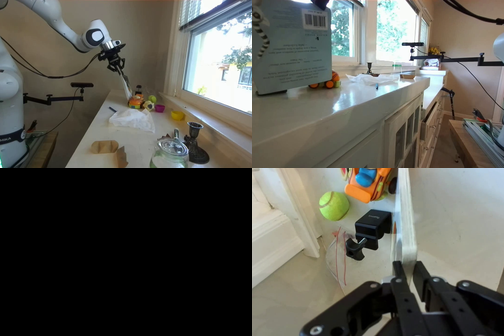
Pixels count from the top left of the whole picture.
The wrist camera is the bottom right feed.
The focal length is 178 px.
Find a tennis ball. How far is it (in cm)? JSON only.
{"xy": [334, 205], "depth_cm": 37.4}
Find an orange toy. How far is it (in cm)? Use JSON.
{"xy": [370, 183], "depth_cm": 29.5}
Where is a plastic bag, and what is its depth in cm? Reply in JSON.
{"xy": [338, 258], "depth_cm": 41.4}
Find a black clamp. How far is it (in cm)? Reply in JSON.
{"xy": [372, 225], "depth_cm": 33.4}
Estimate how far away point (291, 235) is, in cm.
45.8
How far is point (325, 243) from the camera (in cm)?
56.0
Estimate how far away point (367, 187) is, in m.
0.30
